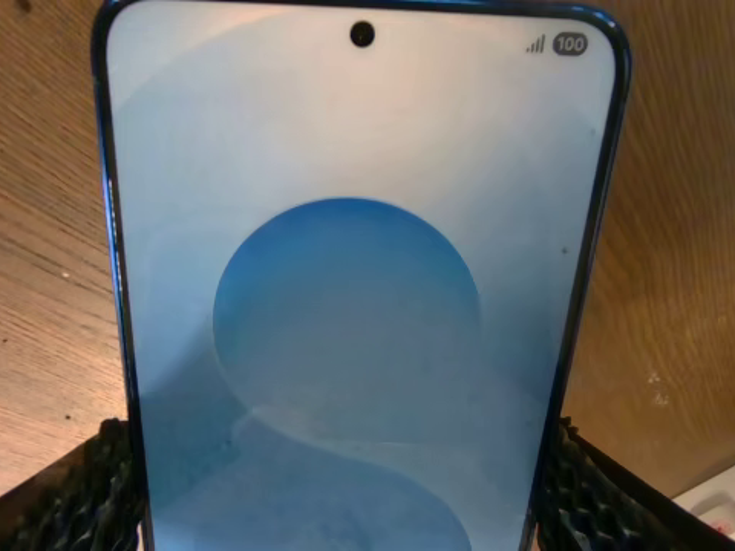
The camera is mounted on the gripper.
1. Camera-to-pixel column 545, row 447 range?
8.9 cm
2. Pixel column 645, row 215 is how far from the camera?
23.9 cm
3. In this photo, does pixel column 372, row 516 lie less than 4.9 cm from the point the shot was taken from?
No
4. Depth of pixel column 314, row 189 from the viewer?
7.3 cm
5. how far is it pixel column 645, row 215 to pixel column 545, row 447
19.0 cm
